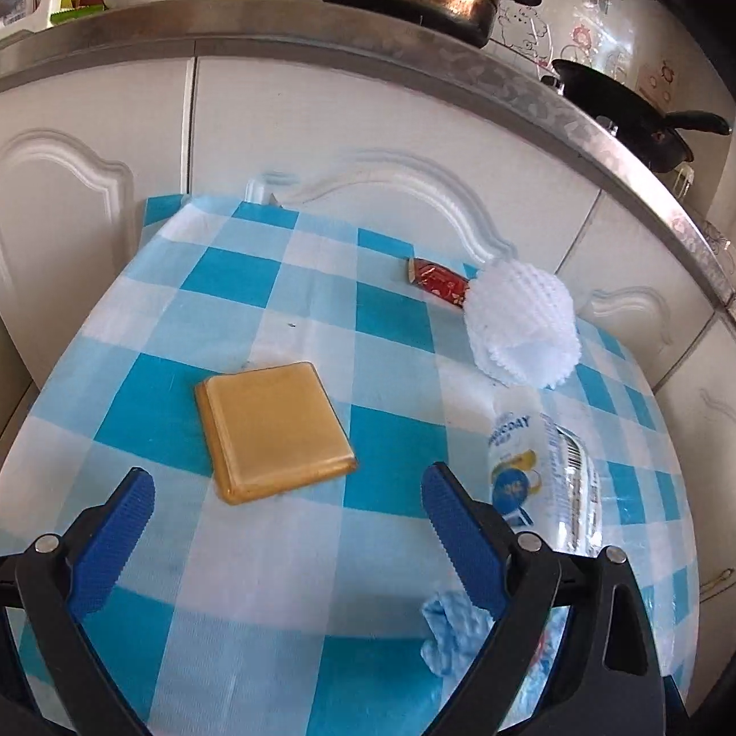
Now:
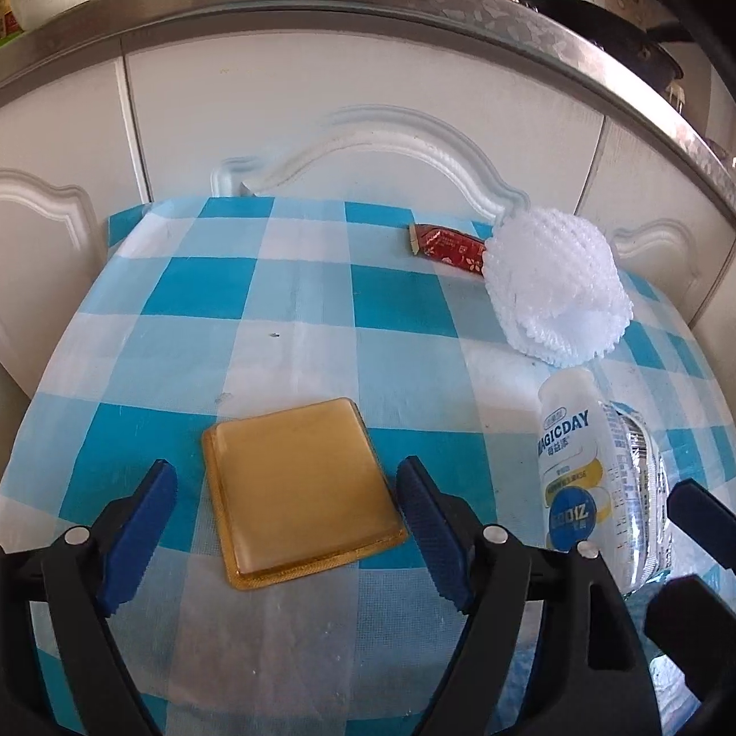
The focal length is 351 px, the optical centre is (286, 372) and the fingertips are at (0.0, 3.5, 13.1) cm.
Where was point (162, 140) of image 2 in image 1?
[213, 141]
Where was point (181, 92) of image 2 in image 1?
[240, 103]
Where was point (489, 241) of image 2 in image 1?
[472, 281]
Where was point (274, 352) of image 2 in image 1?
[290, 338]
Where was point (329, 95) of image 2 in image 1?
[365, 135]
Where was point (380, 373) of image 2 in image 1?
[371, 368]
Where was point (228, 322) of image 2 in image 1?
[254, 308]
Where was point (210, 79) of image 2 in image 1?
[267, 98]
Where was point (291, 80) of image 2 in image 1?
[336, 115]
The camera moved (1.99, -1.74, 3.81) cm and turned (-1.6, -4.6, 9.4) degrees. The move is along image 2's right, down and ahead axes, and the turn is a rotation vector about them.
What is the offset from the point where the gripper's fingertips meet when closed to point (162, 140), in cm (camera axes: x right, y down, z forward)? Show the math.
Match in image 1: (213, 141)
Lens distortion: too large to triangulate
Depth by eye ≈ 22.5 cm
Right of the camera ≈ -10.0 cm
Down from the camera ≈ -18.8 cm
From the fingertips = (right, down, depth) − fingertips = (-10.0, -18.8, 22.5) − (0.0, 3.5, 13.1) = (-10.0, -22.3, 9.4) cm
Between the fingers? no
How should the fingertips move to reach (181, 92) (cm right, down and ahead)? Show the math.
Match in image 1: (240, 103)
Lens distortion: too large to triangulate
Depth by eye ≈ 19.3 cm
Right of the camera ≈ -8.0 cm
Down from the camera ≈ -21.2 cm
From the fingertips = (right, down, depth) − fingertips = (-8.0, -21.2, 19.3) − (0.0, 3.5, 13.1) = (-8.0, -24.7, 6.2) cm
Between the fingers? no
